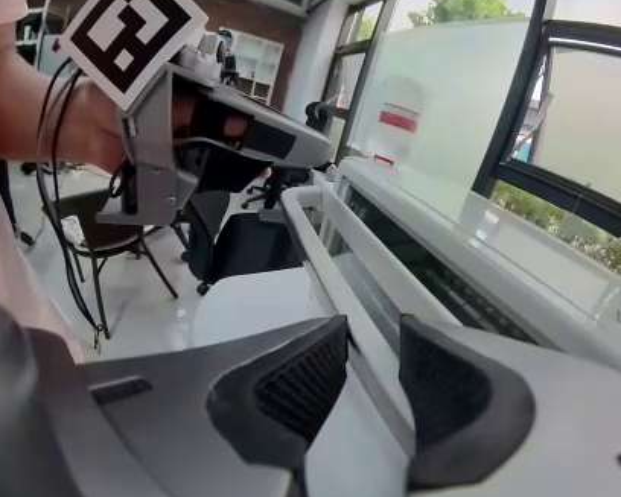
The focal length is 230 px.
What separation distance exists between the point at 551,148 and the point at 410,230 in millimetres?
1286

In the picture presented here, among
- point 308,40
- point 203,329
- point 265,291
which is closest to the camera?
point 203,329

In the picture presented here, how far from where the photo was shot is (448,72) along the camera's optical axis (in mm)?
1052

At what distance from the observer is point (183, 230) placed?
160.5 centimetres

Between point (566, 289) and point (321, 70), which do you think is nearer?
point (566, 289)

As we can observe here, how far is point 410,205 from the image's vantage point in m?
0.181

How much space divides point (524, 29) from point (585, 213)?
108.3 centimetres

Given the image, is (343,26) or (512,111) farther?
(343,26)

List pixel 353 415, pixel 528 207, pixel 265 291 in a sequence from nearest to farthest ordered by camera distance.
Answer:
pixel 353 415, pixel 265 291, pixel 528 207

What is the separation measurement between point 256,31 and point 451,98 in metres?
3.214

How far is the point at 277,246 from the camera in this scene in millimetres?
758

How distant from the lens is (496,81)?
0.770 m

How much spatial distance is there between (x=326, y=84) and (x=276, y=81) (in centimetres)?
102.5

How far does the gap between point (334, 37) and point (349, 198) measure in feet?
10.504

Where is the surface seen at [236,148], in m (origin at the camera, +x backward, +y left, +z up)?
(-0.141, 0.050, 0.062)

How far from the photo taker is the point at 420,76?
1.270 m

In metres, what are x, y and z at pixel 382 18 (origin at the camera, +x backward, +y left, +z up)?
(-1.480, -0.560, 2.225)

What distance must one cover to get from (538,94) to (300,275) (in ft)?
4.643

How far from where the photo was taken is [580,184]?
527 mm

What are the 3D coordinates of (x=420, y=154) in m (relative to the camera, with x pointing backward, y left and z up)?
(-1.416, -0.774, 0.671)

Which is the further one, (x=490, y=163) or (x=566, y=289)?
(x=490, y=163)

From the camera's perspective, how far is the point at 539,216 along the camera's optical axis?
76.2 cm

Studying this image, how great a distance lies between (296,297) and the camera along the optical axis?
460 mm
